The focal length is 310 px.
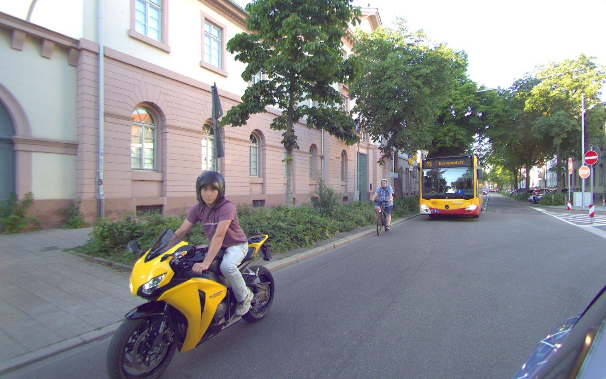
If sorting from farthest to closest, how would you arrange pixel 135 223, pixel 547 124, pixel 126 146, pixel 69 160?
1. pixel 547 124
2. pixel 126 146
3. pixel 69 160
4. pixel 135 223

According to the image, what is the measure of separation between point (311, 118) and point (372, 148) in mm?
23125

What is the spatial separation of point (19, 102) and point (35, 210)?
9.34 feet

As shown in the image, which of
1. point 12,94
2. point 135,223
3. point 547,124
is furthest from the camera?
point 547,124

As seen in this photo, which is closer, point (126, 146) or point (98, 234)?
point (98, 234)

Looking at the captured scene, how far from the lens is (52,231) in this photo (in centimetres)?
867

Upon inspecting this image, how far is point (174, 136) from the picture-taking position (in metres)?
12.1

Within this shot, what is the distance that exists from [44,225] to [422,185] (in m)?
14.6

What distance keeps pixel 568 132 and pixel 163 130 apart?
2921 cm

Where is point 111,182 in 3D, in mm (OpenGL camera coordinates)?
(-6093, 98, -10175)

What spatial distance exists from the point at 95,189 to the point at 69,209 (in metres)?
0.87

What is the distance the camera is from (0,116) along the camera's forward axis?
27.3ft

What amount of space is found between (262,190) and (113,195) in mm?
8029

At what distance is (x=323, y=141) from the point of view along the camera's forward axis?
22.7 meters

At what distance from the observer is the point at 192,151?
1295 centimetres

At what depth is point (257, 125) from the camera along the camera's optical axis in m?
16.5

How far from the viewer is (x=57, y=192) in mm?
9263

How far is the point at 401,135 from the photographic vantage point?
18.4 meters

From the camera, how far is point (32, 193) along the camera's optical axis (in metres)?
8.76

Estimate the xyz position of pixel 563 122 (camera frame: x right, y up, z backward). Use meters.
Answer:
(20.71, 4.77, -24.56)

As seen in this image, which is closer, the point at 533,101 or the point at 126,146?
the point at 126,146

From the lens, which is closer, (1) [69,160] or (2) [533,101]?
(1) [69,160]

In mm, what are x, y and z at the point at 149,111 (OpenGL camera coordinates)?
(-5615, 2691, -11769)
